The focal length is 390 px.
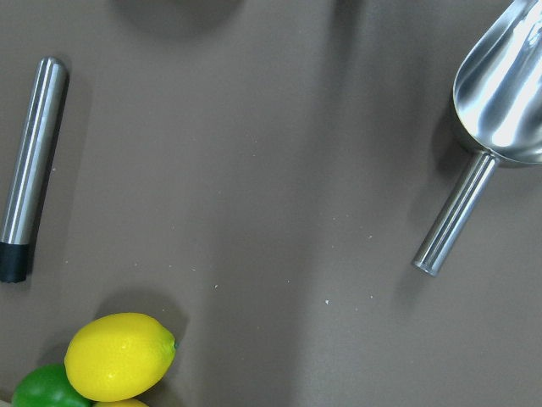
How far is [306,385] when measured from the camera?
1.094 ft

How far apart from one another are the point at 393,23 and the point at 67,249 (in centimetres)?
35.4

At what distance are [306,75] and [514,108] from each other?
16.3cm

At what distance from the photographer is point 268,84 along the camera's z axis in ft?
1.121

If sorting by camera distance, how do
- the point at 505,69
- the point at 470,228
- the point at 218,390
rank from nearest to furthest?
1. the point at 505,69
2. the point at 470,228
3. the point at 218,390

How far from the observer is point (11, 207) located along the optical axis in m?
0.351

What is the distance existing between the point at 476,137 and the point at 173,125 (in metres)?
0.250

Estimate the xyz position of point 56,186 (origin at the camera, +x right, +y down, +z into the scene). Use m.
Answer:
(-0.204, -0.015, 0.369)

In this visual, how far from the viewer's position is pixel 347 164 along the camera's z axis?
1.086 feet

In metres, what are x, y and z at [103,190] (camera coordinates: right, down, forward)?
(-0.156, -0.011, 0.363)

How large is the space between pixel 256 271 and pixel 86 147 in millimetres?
196

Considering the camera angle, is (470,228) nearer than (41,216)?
Yes

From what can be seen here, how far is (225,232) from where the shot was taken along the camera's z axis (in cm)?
34.5

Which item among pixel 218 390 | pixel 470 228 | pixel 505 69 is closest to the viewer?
pixel 505 69

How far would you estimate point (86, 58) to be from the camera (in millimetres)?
367

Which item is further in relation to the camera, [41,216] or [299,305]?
[41,216]

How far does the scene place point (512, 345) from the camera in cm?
31.1

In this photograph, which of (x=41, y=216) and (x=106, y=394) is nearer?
(x=106, y=394)

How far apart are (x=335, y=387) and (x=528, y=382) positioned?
0.152 m

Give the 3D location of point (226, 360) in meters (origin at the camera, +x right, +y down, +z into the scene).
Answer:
(-0.040, 0.139, 0.344)

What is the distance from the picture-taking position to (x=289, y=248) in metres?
0.337

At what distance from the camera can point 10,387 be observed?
1.228 ft

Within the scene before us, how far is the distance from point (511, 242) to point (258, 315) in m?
0.215
